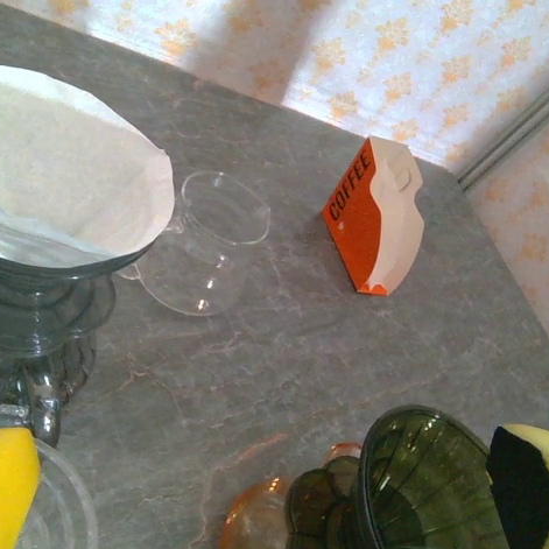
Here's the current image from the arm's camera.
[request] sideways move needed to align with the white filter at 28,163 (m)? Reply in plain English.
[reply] To line the gripper up with the white filter at 28,163, it needs to move 0.109 m left.
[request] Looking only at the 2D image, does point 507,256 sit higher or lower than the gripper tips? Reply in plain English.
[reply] Point 507,256 is higher in the 2D image.
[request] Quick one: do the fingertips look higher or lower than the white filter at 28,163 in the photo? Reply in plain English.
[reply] In the photo, the fingertips appear lower than the white filter at 28,163.
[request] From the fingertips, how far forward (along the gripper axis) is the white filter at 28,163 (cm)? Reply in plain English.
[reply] Depth-wise, along the approach, the white filter at 28,163 lies in front of the fingers by 14.4 cm.
